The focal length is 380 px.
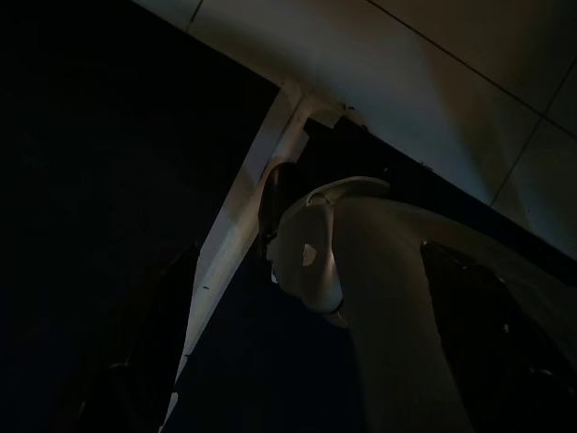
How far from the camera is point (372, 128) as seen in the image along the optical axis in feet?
1.769

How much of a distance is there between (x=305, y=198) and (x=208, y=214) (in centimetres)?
28.4

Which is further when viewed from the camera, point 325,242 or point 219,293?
point 219,293

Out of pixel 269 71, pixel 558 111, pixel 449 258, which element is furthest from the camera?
pixel 558 111

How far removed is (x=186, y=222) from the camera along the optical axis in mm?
509

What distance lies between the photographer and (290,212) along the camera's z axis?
26.3 cm

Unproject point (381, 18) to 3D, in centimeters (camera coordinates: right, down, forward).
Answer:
(12.7, -27.3, 51.7)

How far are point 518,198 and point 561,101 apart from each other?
0.170 metres

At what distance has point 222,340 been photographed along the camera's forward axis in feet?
1.789

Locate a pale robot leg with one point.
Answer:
(359, 270)

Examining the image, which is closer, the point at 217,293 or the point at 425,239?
the point at 425,239

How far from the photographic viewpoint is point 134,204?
1.611 feet

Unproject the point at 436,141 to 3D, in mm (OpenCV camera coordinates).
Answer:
(222, -112, 565)

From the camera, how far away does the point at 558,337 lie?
7.1 cm

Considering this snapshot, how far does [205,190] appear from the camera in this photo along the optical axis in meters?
0.508

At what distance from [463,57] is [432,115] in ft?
0.313

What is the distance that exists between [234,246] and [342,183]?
0.302m

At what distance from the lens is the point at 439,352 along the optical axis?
99mm
